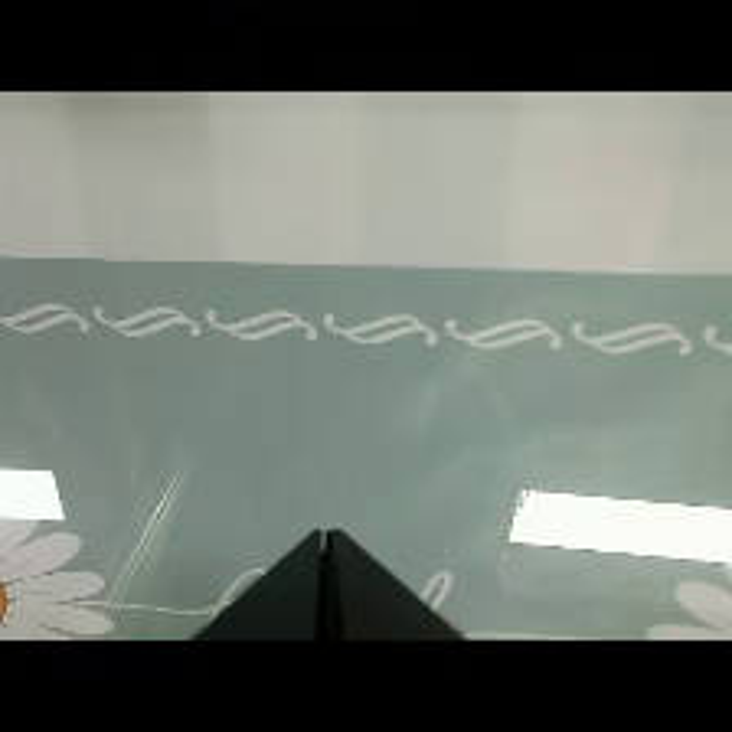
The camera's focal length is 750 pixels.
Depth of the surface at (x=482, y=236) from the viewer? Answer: 8.3 inches
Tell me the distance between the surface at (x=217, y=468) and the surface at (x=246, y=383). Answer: 1.4 inches
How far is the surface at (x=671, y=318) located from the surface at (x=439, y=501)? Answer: 3.6 inches
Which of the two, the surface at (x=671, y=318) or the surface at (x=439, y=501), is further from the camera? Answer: the surface at (x=439, y=501)
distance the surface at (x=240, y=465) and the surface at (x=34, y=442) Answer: 2.9 inches
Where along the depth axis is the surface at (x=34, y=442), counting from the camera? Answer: 10.3 inches
